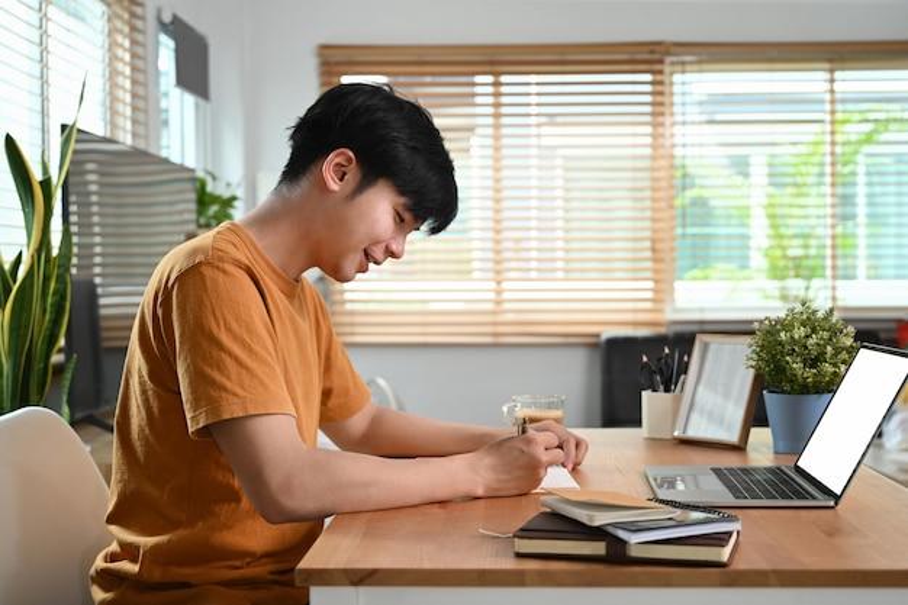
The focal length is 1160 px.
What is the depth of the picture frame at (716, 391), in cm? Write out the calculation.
Endpoints: (729, 334), (710, 443)
Physical size ~ 21.1 cm
Size in the image = sqrt((729 - 710)**2 + (443 - 334)**2) = 111 px
Depth = focal length * physical size / size in the image = 1160 * 21.1 / 111 = 220.5 cm
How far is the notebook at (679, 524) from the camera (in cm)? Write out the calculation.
Endpoints: (603, 529), (734, 515)
Physical size ~ 14.7 cm
Size in the image = sqrt((734 - 603)**2 + (529 - 515)**2) = 132 px
Depth = focal length * physical size / size in the image = 1160 * 14.7 / 132 = 129.2 cm
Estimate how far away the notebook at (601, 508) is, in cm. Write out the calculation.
Endpoints: (541, 500), (679, 512)
Physical size ~ 16.4 cm
Size in the image = sqrt((679 - 541)**2 + (512 - 500)**2) = 139 px
Depth = focal length * physical size / size in the image = 1160 * 16.4 / 139 = 136.9 cm
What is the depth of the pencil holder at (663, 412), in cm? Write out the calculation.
Endpoints: (660, 392), (660, 439)
Physical size ~ 9.3 cm
Size in the image = 439 - 392 = 47 px
Depth = focal length * physical size / size in the image = 1160 * 9.3 / 47 = 229.5 cm
